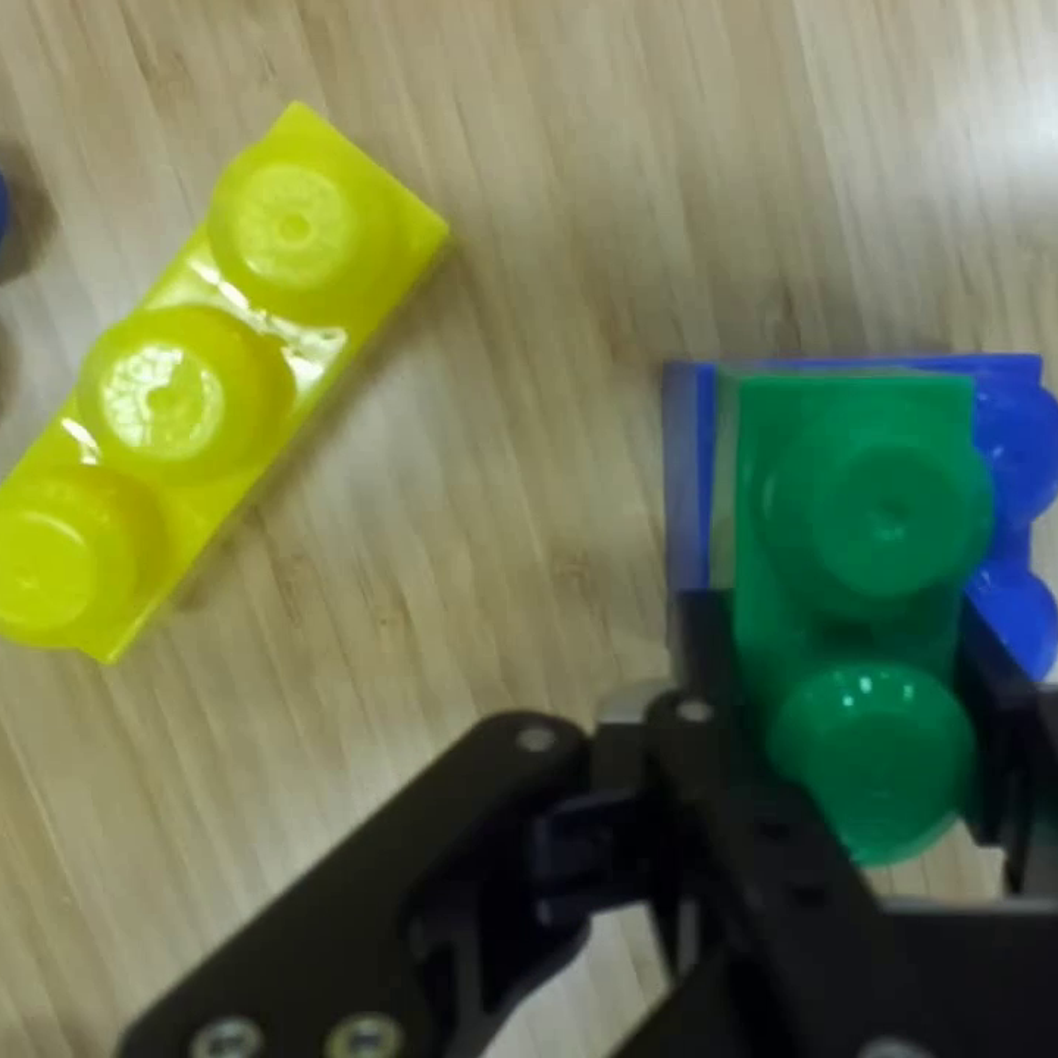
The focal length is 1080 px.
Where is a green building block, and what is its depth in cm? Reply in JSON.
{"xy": [872, 506], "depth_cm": 12.6}
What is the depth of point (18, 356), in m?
0.207
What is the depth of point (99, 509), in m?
0.163
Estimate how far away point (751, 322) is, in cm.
22.1
